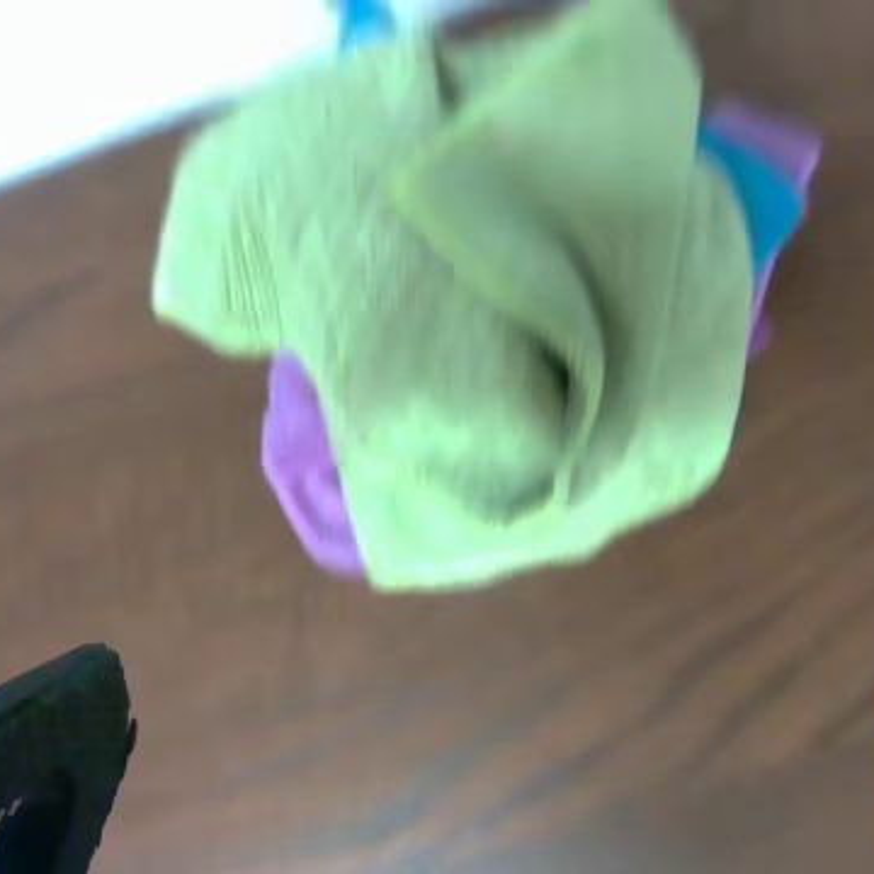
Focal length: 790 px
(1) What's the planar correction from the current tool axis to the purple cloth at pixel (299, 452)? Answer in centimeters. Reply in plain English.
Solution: The alignment correction needed for the purple cloth at pixel (299, 452) in the gripper's own frame is 7.6 cm to the left and 5.5 cm down.
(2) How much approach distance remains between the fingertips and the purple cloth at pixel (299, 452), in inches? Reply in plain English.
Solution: Counting only the direction the gripper points, the purple cloth at pixel (299, 452) is ahead of the jaw tips by 7.3 in.
